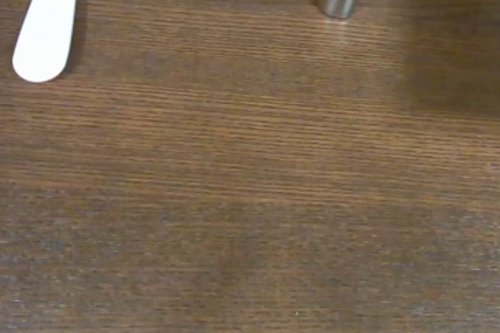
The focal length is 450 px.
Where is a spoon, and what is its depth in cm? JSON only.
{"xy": [48, 23], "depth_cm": 19.9}
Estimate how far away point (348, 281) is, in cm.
17.9
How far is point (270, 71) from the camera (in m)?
0.205
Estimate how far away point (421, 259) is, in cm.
18.4
